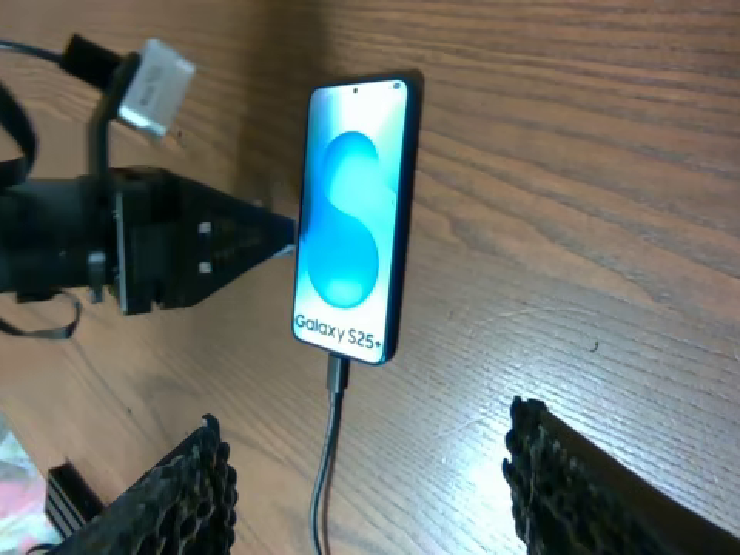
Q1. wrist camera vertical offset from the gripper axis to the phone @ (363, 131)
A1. 2.9 centimeters up

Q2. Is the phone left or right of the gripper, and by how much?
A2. 0.4 centimeters to the right

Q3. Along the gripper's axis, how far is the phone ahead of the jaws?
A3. 21.2 centimeters

